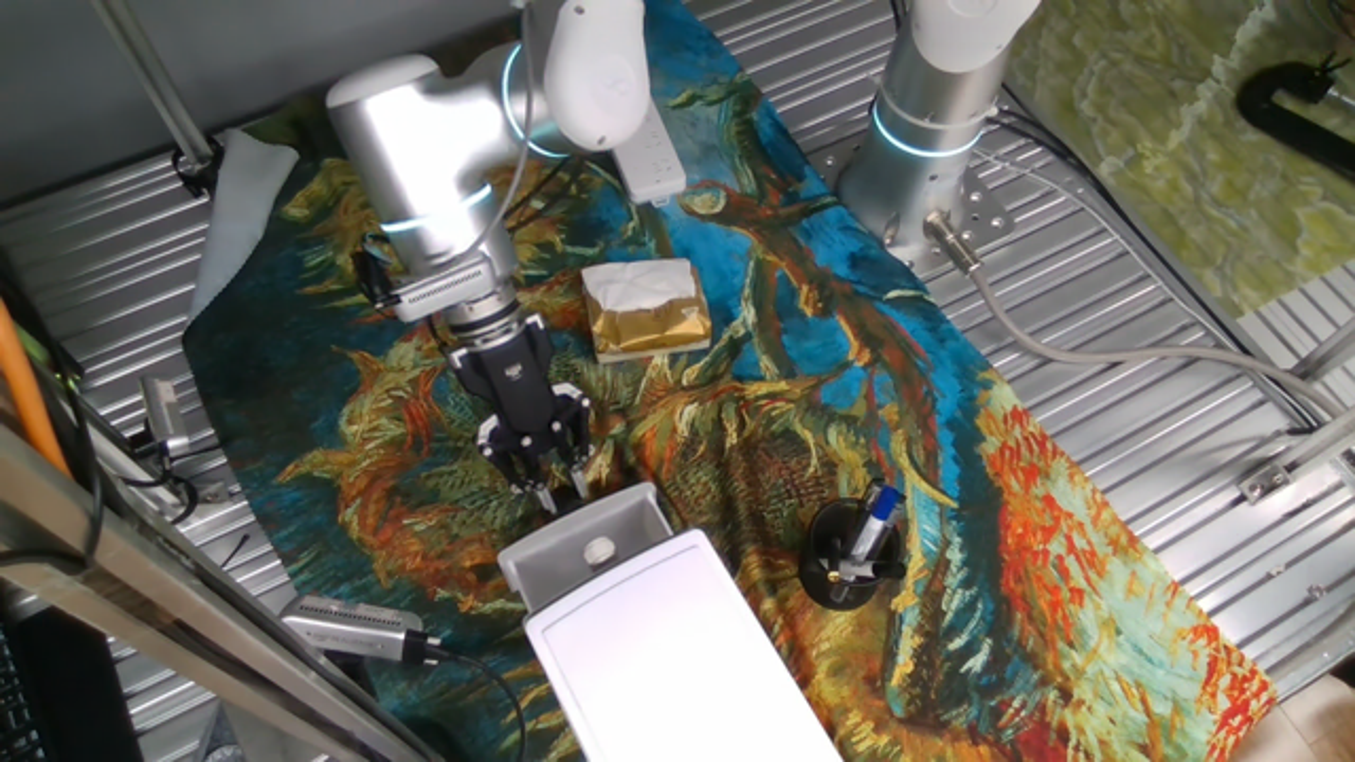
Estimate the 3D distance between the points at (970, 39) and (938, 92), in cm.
7.6
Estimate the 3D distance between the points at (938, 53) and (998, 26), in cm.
6.6
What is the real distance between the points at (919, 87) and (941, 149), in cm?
9.0
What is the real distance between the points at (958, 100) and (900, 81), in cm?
6.3
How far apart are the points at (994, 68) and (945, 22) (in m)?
0.089
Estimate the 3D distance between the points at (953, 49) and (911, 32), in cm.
4.8
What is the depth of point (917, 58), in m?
0.981
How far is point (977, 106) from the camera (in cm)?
102.2
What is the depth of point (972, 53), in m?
0.948
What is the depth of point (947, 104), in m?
1.012
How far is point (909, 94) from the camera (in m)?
1.023
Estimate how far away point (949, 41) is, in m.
0.942
